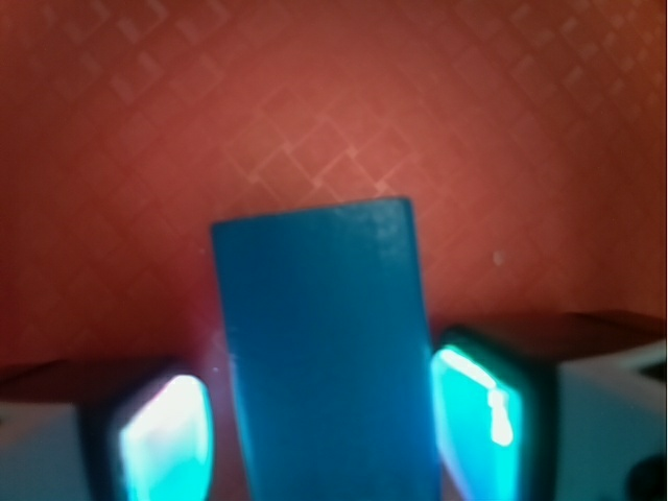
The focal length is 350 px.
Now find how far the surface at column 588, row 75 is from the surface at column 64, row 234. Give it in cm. 11.2
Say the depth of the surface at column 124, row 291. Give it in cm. 6.6
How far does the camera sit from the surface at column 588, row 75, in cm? 6.7
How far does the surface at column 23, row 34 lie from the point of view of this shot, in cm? 6.2
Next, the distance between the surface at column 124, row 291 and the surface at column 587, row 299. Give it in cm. 9.5
